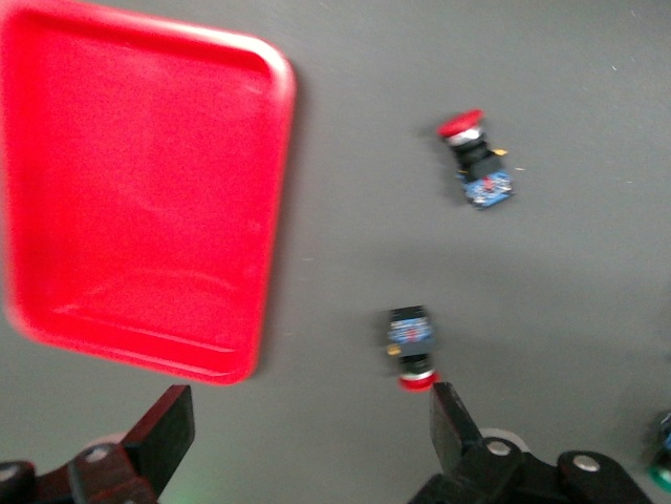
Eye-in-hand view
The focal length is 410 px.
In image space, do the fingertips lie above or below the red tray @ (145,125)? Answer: below
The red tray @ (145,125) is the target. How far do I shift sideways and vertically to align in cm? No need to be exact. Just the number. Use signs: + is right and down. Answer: [-17, -17]
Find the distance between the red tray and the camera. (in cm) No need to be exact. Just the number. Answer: 39
